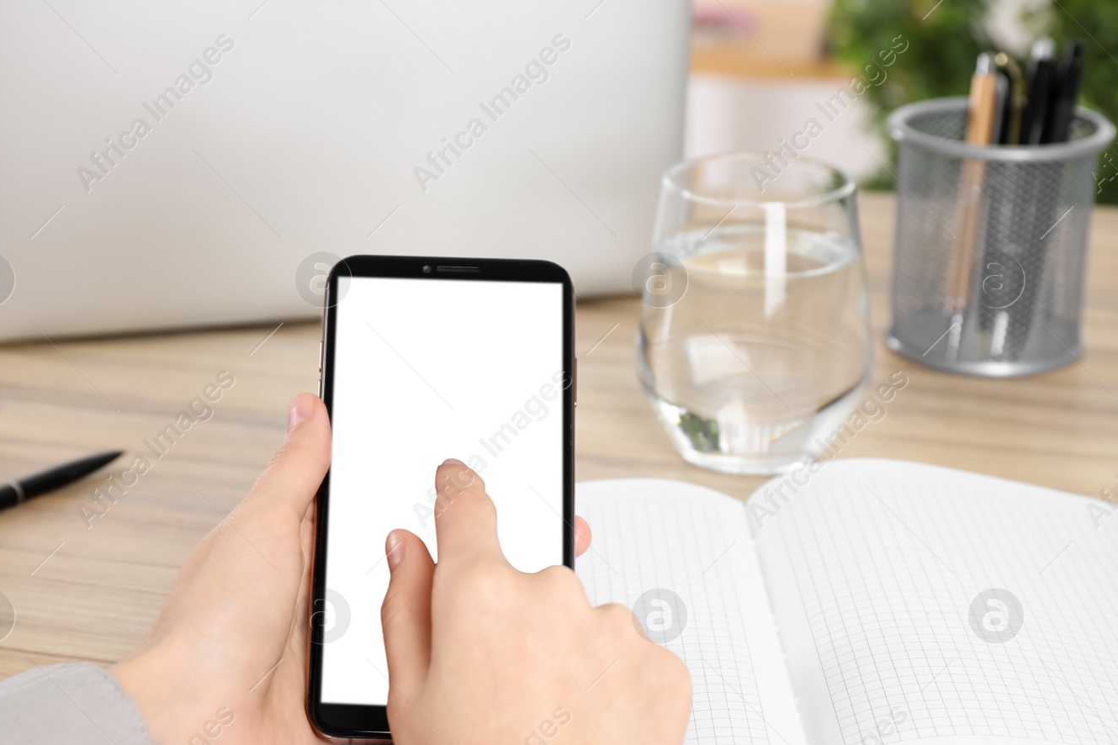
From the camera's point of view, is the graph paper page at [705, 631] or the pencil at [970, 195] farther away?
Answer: pencil
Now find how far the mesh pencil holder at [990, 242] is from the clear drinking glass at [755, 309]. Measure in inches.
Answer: 5.2
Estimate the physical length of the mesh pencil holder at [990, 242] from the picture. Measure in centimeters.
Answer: 11.4
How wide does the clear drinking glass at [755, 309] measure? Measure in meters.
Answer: 0.084
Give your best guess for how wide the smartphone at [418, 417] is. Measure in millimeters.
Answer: 83
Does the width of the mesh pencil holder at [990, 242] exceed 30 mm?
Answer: yes
